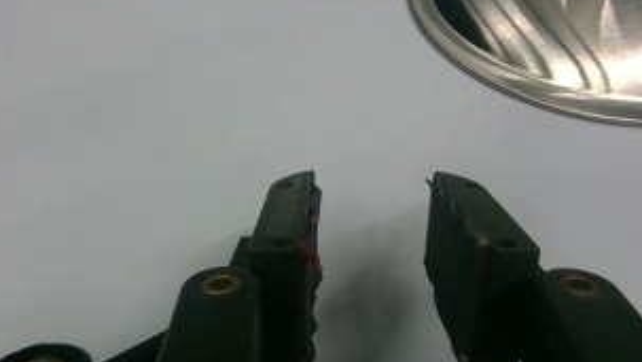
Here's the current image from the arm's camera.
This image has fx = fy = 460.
please estimate depth for the spot at pixel (109, 236)
Roughly is fine. Spell it out.
One hundred thirty millimetres.
Depth to the spot at pixel (32, 274), please. Roughly is fine. Spell it out.
One hundred twenty-four millimetres.
If you stretched a string from the spot at pixel (433, 356) straight to the spot at pixel (109, 236), how long would it be? Roughly is fine. Spell it out.
Ninety-three millimetres.
Give the depth of the spot at pixel (274, 94) relative to the camera. Roughly is fine. Spell it out.
One hundred sixty-two millimetres.
How far back from the lens is the spot at pixel (632, 117)? Roughly is fine. Spell it out.
One hundred forty-six millimetres.
What distance is the spot at pixel (609, 147) from the camera at? Roughly is fine. Spell it out.
One hundred forty-one millimetres.
